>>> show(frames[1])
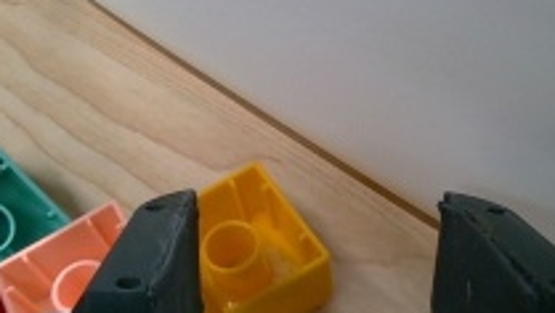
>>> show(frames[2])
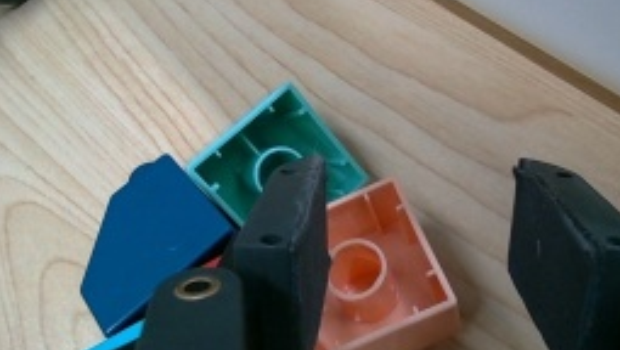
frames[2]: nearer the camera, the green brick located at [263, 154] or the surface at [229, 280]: surface at [229, 280]
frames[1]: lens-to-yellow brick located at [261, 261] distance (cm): 11.7
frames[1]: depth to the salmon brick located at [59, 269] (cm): 12.8
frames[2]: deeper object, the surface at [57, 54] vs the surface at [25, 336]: surface at [57, 54]
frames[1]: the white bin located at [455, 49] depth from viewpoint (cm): 9.4
